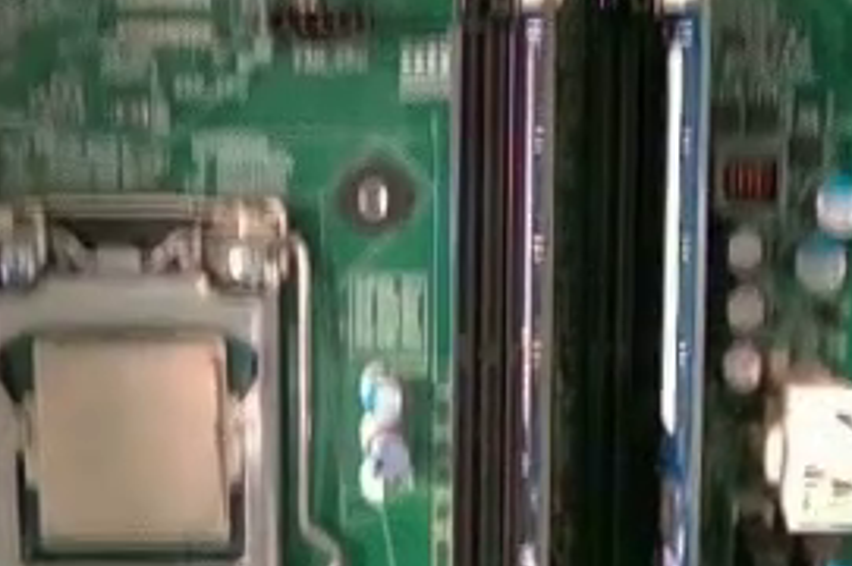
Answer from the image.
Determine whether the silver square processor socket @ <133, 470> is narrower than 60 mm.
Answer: Yes
